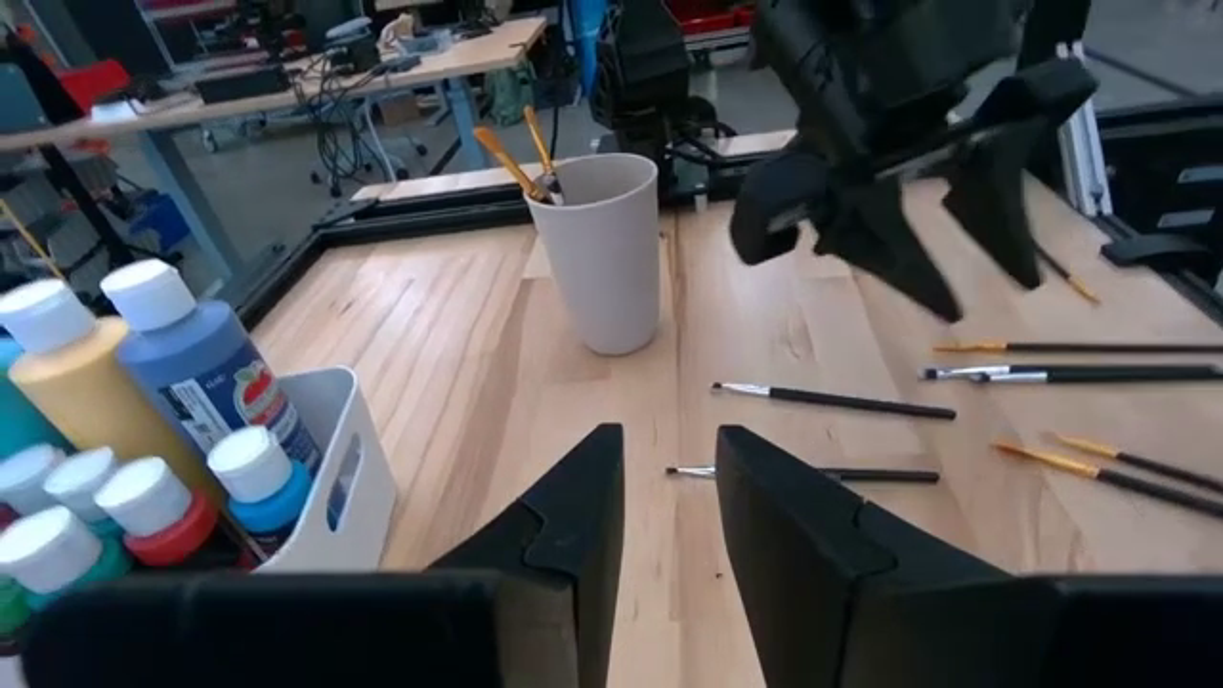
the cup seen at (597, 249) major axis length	13 centimeters
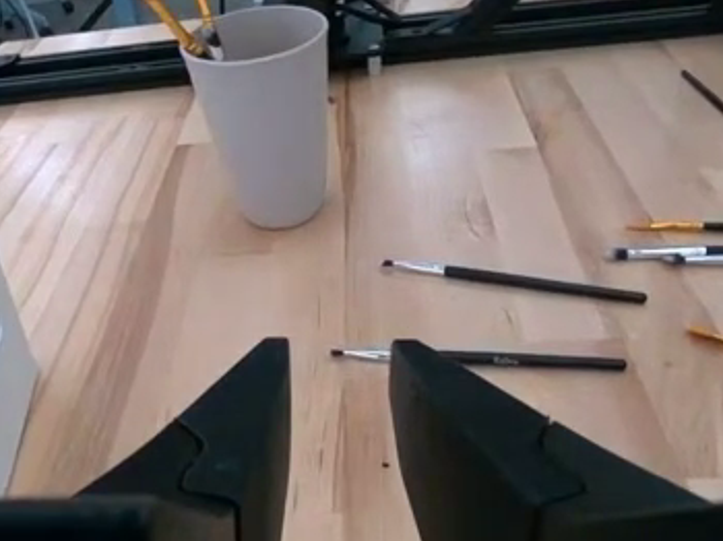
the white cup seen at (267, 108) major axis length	13 centimeters
